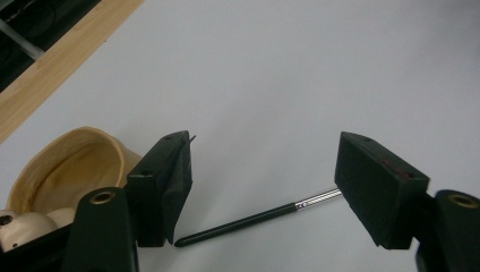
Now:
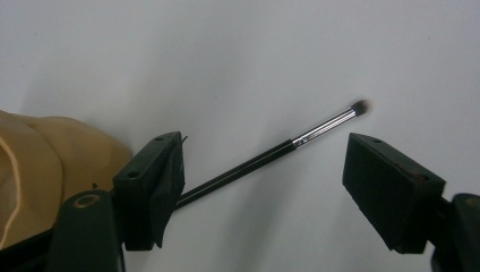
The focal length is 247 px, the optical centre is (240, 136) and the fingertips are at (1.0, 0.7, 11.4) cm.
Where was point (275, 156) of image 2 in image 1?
[280, 213]
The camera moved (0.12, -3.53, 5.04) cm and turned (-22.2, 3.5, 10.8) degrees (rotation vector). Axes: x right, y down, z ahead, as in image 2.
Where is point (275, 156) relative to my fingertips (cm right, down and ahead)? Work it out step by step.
Same point in image 1: (280, 213)
Lens distortion: small
With the camera's turn undone = (280, 213) rotated by (22.2, -3.5, -10.8) degrees = (268, 108)
Disparity in y = 108 - 156 = -48 px
Pixels from centre = 108 - 136 = -28 px
Depth = (focal length * move down - pixels from centre * move ahead) / disparity = (247 * (-3.53) - (-28) * 5.04) / (-48) = (-871.91 - (-141.12)) / (-48) = -730.79 / (-48) = 15.2 cm
Right of the camera = (x - centre x) * depth / focal length = (275 - 240) * 15.2 / 247 = 2.2 cm
Down from the camera = (y - centre y) * depth / focal length = (156 - 136) * 15.2 / 247 = 1.2 cm
From the fingertips = (right, down, depth) - fingertips = (2.2, 1.2, 15.2) - (1.0, 0.7, 11.4) = (1.2, 0.5, 3.8) cm
Is that point where the fingertips would close? no
